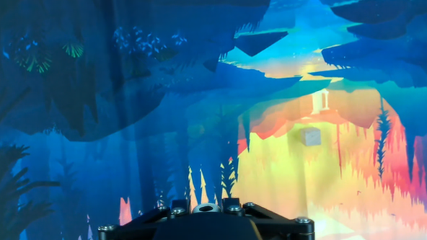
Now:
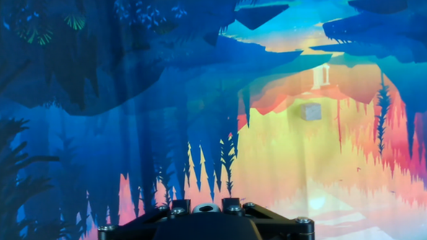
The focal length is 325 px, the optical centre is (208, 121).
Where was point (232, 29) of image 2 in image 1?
[232, 56]
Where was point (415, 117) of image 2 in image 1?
[414, 140]
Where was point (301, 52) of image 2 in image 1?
[300, 78]
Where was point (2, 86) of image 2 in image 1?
[3, 113]
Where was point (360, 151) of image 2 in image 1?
[360, 175]
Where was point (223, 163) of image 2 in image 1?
[223, 187]
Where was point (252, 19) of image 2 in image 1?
[251, 46]
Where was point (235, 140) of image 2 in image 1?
[235, 164]
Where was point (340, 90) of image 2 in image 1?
[340, 115]
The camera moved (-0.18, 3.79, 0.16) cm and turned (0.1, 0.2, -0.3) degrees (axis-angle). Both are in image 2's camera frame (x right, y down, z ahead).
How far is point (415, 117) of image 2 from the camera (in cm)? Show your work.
Same point in image 1: (414, 140)
Lens distortion: small
Corrected for the turn = (414, 140) rotated by (-0.1, -0.2, 0.3) degrees = (412, 142)
Parallax in y = 142 - 117 = 25 px
Pixels from centre = 142 - 121 = 21 px
Depth = (focal length * move down - pixels from centre * move ahead) / parallax = (325 * 3.79 - 21 * 0.16) / 25 = (1231.75 - 3.36) / 25 = 1228.39 / 25 = 49.1 cm
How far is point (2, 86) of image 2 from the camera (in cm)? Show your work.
Same point in image 1: (3, 113)
Lens distortion: small
Corrected for the turn = (3, 113) rotated by (-0.1, -0.2, 0.3) degrees = (1, 112)
Parallax in y = 112 - 86 = 26 px
Pixels from centre = 112 - 121 = -9 px
Depth = (focal length * move down - pixels from centre * move ahead) / parallax = (325 * 3.79 - (-9) * 0.16) / 26 = (1231.75 - (-1.44)) / 26 = 1233.19 / 26 = 47.4 cm
